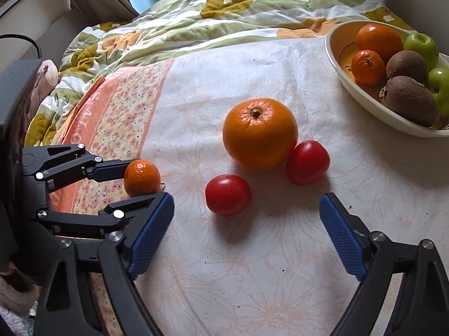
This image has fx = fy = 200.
Please tell me the depth of the brown kiwi @ (404, 96) as seen from the camera. [m] Roughly is fine.
The camera is 0.12 m from the brown kiwi @ (404, 96).
What does the orange @ (260, 128) measure across in m? Roughly is fine.
Somewhere near 0.05 m.
